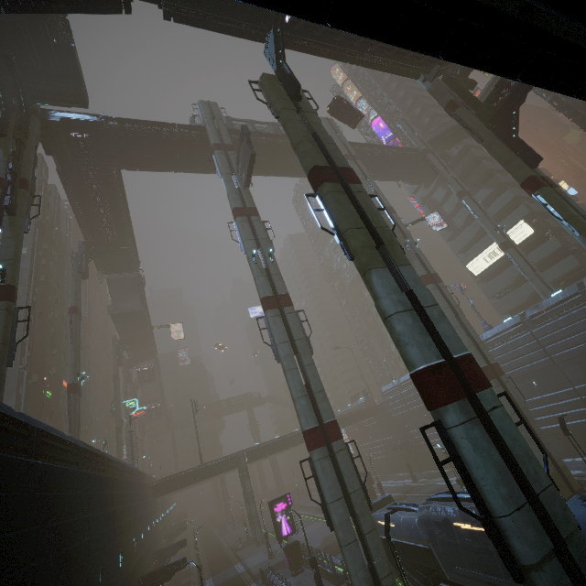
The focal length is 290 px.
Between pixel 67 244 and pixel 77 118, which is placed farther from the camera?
pixel 67 244

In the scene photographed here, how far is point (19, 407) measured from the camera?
2969 cm

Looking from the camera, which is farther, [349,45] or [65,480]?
[349,45]

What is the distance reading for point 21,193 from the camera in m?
19.7

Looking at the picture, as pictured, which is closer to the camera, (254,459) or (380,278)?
(380,278)

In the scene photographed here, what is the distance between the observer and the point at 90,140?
28531 millimetres

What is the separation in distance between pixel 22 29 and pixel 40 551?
3194cm

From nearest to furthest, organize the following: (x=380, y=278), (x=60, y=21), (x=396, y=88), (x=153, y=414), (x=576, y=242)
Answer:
(x=380, y=278), (x=60, y=21), (x=576, y=242), (x=396, y=88), (x=153, y=414)

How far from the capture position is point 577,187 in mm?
60156

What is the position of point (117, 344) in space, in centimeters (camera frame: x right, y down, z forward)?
(-3334, 984, 5572)

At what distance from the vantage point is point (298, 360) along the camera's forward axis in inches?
741

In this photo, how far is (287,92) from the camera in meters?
14.6

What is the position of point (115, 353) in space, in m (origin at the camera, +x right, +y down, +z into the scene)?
(-33.14, 11.39, 54.81)

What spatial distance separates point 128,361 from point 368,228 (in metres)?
68.6

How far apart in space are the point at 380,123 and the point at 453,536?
68.8 metres

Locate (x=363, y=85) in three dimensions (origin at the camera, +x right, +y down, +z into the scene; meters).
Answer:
(15.52, -45.96, 64.94)

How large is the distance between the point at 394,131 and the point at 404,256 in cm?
5918

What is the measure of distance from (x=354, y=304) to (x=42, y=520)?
74584 millimetres

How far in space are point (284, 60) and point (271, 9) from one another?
16628 mm

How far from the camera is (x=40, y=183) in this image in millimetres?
44562

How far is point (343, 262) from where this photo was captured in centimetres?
7938

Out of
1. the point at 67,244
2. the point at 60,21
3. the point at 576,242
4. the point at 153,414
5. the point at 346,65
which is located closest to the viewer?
the point at 60,21

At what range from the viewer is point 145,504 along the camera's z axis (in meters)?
32.4
